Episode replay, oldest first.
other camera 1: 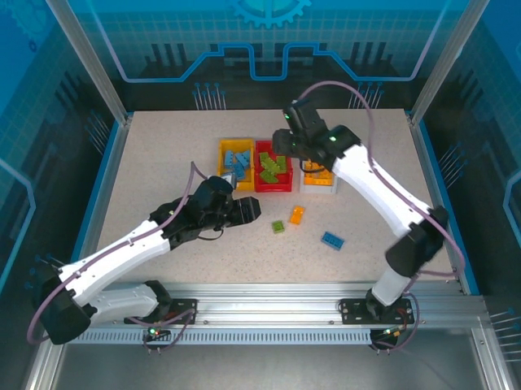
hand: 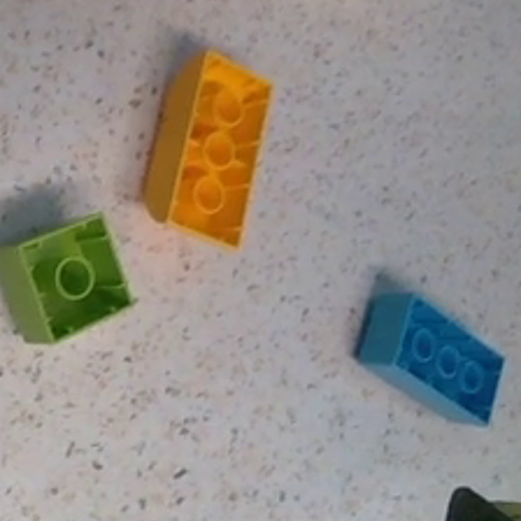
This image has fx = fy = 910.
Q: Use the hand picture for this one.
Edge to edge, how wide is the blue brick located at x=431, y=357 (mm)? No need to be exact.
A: ~37 mm.
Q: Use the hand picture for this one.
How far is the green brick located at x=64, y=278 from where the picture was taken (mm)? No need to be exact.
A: ~282 mm.
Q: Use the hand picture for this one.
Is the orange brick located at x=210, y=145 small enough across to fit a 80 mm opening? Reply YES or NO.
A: YES.
